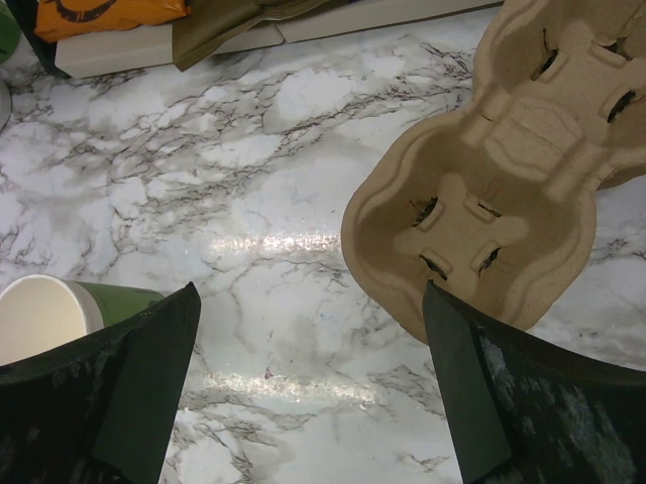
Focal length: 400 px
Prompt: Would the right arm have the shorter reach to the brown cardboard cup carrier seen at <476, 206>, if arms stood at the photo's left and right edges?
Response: yes

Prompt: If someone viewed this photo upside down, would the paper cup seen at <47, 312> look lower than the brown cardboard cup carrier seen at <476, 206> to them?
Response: no

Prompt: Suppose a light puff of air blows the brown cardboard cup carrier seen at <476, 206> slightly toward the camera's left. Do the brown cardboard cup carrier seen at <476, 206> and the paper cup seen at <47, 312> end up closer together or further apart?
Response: closer together

